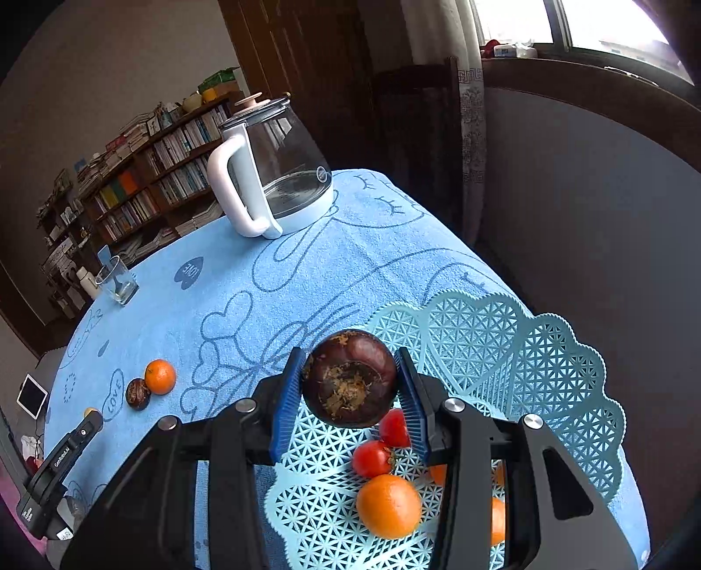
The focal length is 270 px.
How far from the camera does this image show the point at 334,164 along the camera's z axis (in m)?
1.71

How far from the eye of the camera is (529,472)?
0.04 metres

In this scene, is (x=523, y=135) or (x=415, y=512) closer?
(x=415, y=512)

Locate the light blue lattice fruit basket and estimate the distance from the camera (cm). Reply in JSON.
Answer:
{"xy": [504, 347], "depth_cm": 16.5}

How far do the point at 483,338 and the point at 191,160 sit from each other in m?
1.90

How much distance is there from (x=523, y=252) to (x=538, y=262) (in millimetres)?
87

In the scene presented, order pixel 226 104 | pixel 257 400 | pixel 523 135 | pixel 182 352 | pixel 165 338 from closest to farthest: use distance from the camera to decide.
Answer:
pixel 257 400 → pixel 182 352 → pixel 165 338 → pixel 523 135 → pixel 226 104

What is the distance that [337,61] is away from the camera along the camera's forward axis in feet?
4.08

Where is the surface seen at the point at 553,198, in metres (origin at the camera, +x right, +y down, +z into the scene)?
(0.592, -0.253, 0.574)

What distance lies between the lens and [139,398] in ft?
0.72

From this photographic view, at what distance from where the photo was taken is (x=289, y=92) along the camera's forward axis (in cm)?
135.9

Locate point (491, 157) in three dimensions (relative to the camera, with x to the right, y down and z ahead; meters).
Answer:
(0.543, -0.485, 0.821)

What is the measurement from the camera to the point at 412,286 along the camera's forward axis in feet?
0.84

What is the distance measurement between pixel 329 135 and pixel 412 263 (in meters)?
1.64

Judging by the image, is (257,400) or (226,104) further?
(226,104)

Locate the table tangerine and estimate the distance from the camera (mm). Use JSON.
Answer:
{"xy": [160, 376], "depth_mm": 224}

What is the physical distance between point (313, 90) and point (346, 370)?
181.3 cm

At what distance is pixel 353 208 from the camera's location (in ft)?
1.26

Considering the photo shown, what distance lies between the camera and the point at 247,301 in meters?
0.30

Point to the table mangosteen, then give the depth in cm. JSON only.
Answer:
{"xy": [138, 393], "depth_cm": 22.0}
